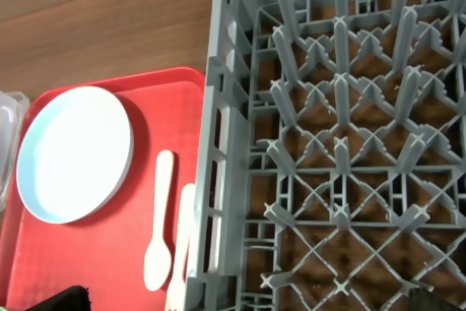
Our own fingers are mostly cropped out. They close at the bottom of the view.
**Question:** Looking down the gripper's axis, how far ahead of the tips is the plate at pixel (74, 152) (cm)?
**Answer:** Approximately 34.4 centimeters.

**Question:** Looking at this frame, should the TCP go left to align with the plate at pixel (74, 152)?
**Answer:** Yes.

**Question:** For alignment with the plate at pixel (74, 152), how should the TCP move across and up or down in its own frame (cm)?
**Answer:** Left by 23.5 centimeters, down by 7.7 centimeters.

